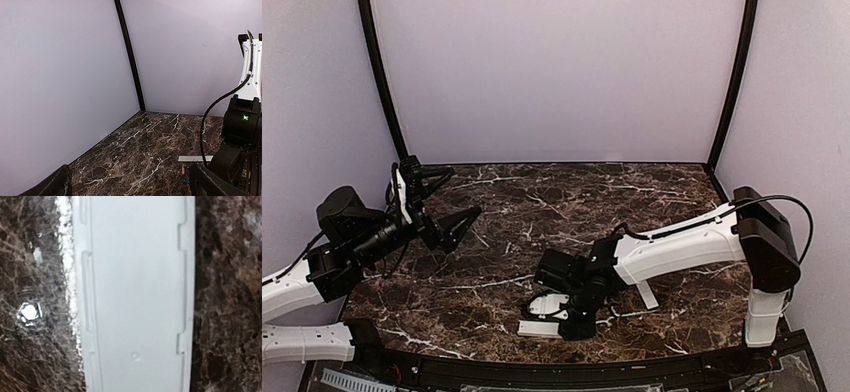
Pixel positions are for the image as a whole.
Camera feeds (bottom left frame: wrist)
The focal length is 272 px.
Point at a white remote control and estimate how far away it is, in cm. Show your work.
Position in the image: (133, 273)
Opposite edges: (76, 280), (194, 280)
Apparent size = 194 - 76 = 118 px
Physical size ~ 2.9 cm
Distance = focal length * physical size / apparent size = 272 * 2.9 / 118 = 6.7 cm
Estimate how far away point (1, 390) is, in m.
0.099
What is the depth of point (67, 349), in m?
0.093
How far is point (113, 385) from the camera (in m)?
0.073
